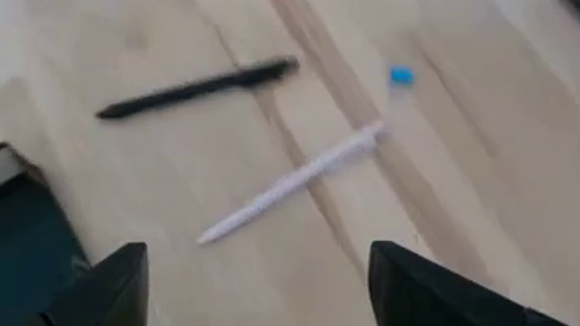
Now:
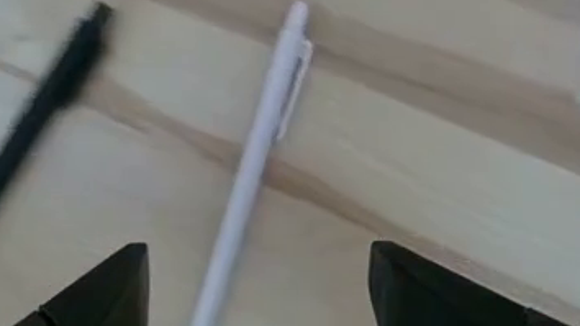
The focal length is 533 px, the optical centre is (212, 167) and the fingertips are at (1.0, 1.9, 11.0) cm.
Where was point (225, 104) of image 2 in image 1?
[314, 138]
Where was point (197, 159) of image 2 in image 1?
[281, 151]
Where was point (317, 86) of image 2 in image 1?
[363, 163]
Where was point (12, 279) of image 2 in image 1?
[152, 146]
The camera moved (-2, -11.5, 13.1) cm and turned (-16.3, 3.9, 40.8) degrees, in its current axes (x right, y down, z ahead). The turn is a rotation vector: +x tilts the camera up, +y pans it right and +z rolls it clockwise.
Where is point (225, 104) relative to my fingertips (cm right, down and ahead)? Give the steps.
Match in image 1: (314, 138)
Lens distortion: small
Without the rotation = (314, 138) rotated by (16.3, -3.9, -40.8) degrees = (185, -59)
Shift in y = -59 - 104 = -163 px
Pixels from centre = -59 - 167 = -226 px
Depth = (focal length × move down - pixels from centre × move ahead) / shift = (533 × (-11.5) - (-226) × 13.1) / (-163) = (-6129.5 - (-2960.6)) / (-163) = -3168.9 / (-163) = 19.4 cm
Right of the camera = (x - centre x) × depth / focal length = (225 - 212) × 19.4 / 533 = 0.5 cm
Down from the camera = (y - centre y) × depth / focal length = (104 - 167) × 19.4 / 533 = -2.3 cm
From the fingertips = (right, down, depth) - fingertips = (0.5, -2.3, 19.4) - (1.0, 1.9, 11.0) = (-0.5, -4.2, 8.4) cm
Would closing now pinch that exact spot? no
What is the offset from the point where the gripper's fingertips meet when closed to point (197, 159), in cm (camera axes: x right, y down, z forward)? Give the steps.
Match in image 1: (281, 151)
Lens distortion: small
Without the rotation = (281, 151) rotated by (16.3, -3.9, -40.8) degrees = (167, -25)
Shift in y = -25 - 159 = -184 px
Pixels from centre = -25 - 167 = -192 px
Depth = (focal length × move down - pixels from centre × move ahead) / shift = (533 × (-11.5) - (-192) × 13.1) / (-184) = (-6129.5 - (-2515.2)) / (-184) = -3614.3 / (-184) = 19.6 cm
Right of the camera = (x - centre x) × depth / focal length = (197 - 212) × 19.6 / 533 = -0.6 cm
Down from the camera = (y - centre y) × depth / focal length = (159 - 167) × 19.6 / 533 = -0.3 cm
From the fingertips = (right, down, depth) - fingertips = (-0.6, -0.3, 19.6) - (1.0, 1.9, 11.0) = (-1.6, -2.2, 8.6) cm
Would closing now pinch that exact spot? no
